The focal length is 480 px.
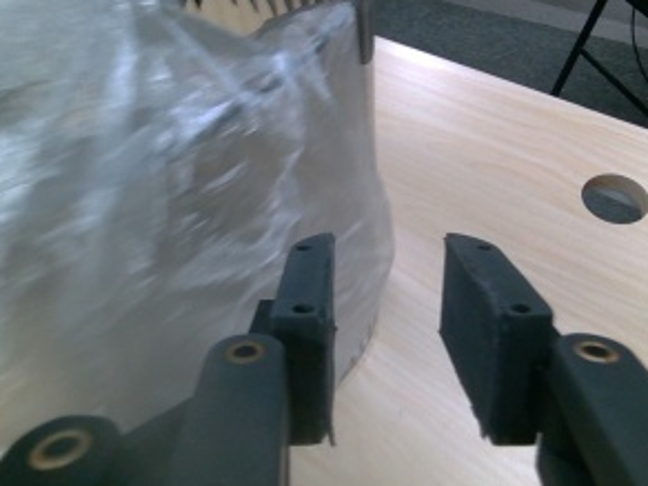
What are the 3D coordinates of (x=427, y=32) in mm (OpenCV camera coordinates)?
(346, -704, 1591)

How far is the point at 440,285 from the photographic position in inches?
14.04

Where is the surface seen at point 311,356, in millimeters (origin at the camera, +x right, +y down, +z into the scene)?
(-2, 18, 77)

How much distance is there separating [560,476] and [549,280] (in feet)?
1.013

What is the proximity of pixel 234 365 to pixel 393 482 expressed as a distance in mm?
264

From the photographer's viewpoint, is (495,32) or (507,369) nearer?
(507,369)

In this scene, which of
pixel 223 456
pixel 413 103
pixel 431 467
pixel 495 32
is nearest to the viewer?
pixel 223 456

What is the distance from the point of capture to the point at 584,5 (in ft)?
5.002

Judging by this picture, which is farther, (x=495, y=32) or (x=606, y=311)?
(x=495, y=32)

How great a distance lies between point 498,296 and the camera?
0.075 metres

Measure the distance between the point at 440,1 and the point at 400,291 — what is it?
1.628m

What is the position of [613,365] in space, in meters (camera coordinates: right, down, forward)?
(0.038, 0.016, 0.062)

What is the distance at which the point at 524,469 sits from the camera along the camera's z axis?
28.1 cm

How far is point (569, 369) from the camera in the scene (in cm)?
6.2

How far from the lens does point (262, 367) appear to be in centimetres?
6.6

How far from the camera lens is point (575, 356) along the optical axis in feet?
0.209

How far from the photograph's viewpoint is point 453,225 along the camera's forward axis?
38.2 centimetres

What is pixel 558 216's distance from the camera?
371 mm

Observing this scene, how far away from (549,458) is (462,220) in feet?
1.076

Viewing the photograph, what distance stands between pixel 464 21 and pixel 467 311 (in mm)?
1745

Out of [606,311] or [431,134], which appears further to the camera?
[431,134]

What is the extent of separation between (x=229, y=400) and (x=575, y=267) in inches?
13.69

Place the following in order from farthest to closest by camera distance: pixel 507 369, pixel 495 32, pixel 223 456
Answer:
pixel 495 32, pixel 507 369, pixel 223 456
